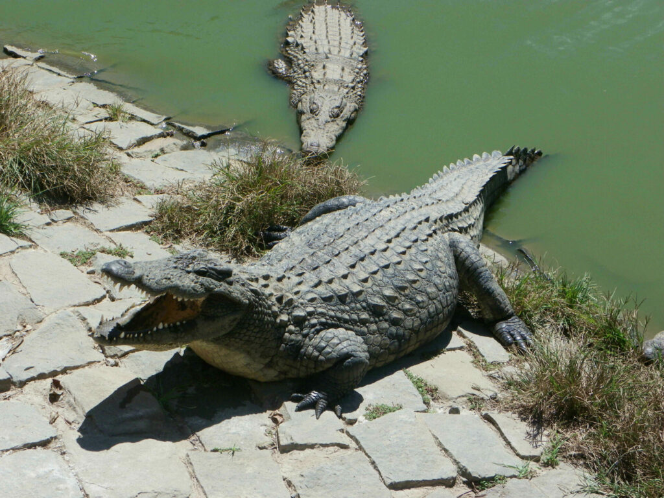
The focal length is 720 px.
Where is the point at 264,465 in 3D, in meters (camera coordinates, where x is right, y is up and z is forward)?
(-0.38, -1.20, 3.98)

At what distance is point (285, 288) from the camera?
4.80 m

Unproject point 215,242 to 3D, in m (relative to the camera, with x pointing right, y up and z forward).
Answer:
(-1.08, 0.06, 6.65)

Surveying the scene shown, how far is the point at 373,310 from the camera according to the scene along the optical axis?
5.08m

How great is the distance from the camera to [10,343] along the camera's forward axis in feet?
14.9

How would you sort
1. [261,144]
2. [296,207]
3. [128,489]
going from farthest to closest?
[261,144]
[296,207]
[128,489]

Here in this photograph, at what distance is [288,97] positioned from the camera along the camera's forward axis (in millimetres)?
10977

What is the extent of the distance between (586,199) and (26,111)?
6308mm

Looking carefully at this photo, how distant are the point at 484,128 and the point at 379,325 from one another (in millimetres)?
5714

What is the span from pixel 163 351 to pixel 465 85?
768 cm

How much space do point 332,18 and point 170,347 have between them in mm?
10479

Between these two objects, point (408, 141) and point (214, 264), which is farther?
point (408, 141)

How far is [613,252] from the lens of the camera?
25.5 ft

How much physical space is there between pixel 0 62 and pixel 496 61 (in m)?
7.51

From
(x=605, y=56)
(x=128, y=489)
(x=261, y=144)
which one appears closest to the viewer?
(x=128, y=489)

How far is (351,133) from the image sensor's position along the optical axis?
10164mm

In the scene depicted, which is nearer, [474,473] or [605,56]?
[474,473]

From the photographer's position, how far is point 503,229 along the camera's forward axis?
8.18 meters

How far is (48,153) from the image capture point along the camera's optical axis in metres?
6.62

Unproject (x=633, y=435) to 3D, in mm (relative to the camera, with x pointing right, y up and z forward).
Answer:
(1777, -1098, 4227)

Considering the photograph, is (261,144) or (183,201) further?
(261,144)

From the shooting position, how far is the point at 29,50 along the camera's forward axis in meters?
11.4

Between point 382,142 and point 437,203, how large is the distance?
3549 millimetres
